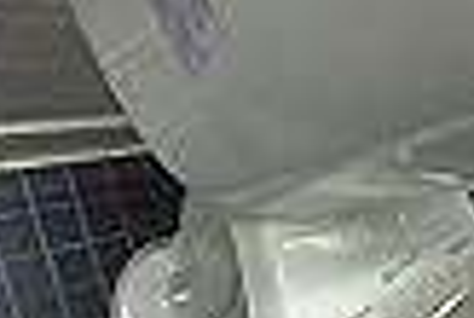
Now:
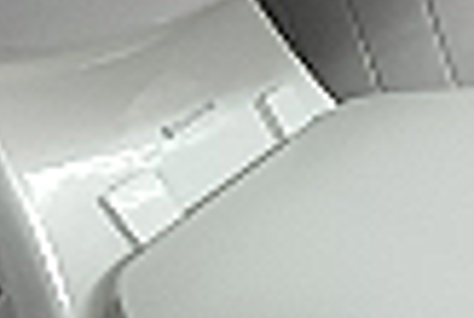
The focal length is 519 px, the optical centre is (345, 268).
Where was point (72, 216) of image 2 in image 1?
out of view
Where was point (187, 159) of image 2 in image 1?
[400, 300]
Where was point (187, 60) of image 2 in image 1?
[404, 221]
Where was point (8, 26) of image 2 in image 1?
[317, 204]
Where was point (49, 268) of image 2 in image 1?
out of view
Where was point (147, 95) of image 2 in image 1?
[375, 248]
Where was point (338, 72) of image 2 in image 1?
out of view
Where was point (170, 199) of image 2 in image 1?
out of view
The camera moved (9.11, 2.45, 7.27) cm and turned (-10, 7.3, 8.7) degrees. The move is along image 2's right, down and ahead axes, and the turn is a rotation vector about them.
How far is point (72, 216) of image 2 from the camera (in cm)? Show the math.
Match in image 1: out of view, so can't triangulate
Estimated depth ≈ 29.2 cm
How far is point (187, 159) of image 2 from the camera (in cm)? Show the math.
Match in image 1: (400, 300)
Lens distortion: small
With the camera's turn undone = (400, 300) rotated by (10, -7.3, -8.7) degrees = (331, 206)
Disparity in x = 331 - 187 = 144 px
Pixels from centre = 331 - 345 = -14 px
Depth = (focal length · move right - pixels from centre · move ahead) / disparity = (519 · 9.11 - (-14) · 7.27) / 144 = (4728.09 - (-101.78)) / 144 = 4829.87 / 144 = 33.5 cm
